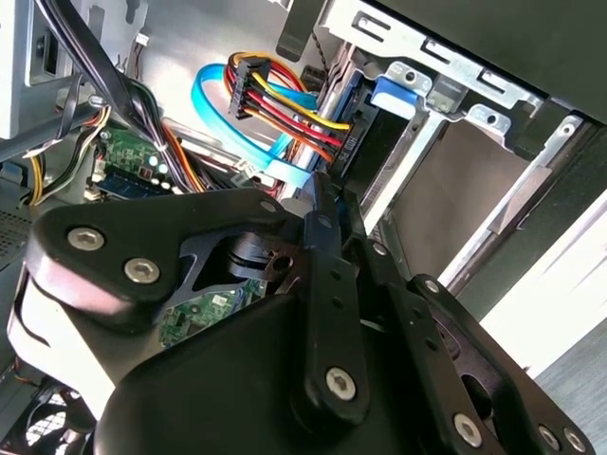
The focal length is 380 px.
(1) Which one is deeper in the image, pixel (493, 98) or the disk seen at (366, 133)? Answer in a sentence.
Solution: Of the disk seen at (366, 133) and pixel (493, 98), the one sitting further away is the disk seen at (366, 133).
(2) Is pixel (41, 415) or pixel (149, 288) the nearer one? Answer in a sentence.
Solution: Checking pixel (41, 415) against pixel (149, 288), the one with less depth is pixel (149, 288).
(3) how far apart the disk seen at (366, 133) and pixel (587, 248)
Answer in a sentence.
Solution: A straight line from the disk seen at (366, 133) to pixel (587, 248) would be 0.314 metres long.
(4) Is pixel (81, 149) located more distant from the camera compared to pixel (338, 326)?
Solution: yes
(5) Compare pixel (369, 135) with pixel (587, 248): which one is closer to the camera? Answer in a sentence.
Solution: Checking pixel (369, 135) against pixel (587, 248), the one with less depth is pixel (369, 135).
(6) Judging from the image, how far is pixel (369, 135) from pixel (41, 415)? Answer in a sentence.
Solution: The direct distance between pixel (369, 135) and pixel (41, 415) works out to 0.360 metres.
